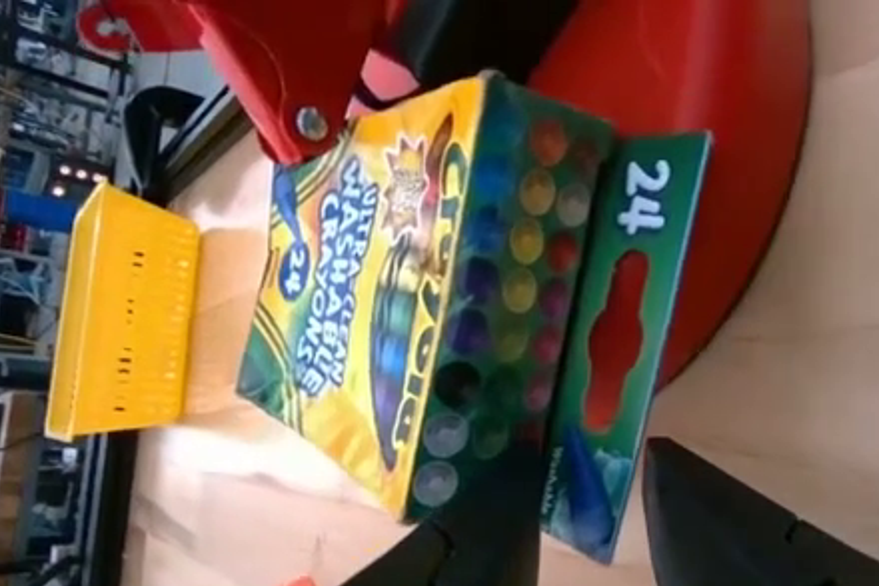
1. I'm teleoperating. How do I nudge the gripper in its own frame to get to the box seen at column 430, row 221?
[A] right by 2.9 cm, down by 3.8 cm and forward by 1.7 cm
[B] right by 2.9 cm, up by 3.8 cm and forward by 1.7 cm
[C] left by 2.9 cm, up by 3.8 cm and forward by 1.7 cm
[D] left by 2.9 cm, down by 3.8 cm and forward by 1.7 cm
C
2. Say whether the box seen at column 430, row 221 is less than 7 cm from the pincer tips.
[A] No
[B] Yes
B
